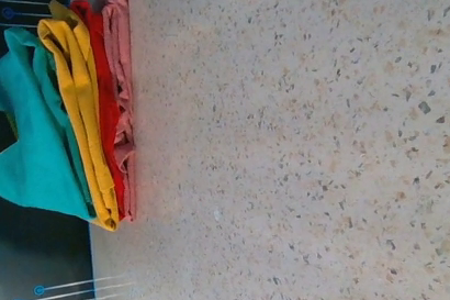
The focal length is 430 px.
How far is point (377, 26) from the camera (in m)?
0.160
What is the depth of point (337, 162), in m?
0.186
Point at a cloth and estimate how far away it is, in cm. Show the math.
Position in the image: (69, 44)
Endpoints: (59, 21), (118, 220)
Apparent span = sqrt((118 - 59)**2 + (220 - 21)**2) = 208 px
Real span ~ 19.5 cm
Distance = focal length * real span / apparent span = 430 * 19.5 / 208 = 40.3 cm
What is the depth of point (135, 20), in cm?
40.0
